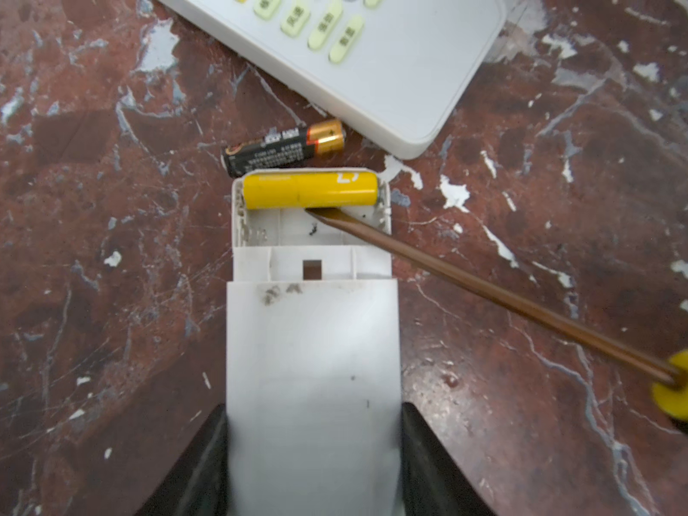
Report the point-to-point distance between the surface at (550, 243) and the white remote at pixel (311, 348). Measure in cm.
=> 9.1 cm
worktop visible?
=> yes
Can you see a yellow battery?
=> yes
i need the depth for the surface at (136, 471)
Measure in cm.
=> 9.6 cm
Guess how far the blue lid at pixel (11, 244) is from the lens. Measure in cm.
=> not found
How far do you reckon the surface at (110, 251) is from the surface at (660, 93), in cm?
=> 20.8 cm
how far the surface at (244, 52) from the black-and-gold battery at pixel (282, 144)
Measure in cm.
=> 3.5 cm
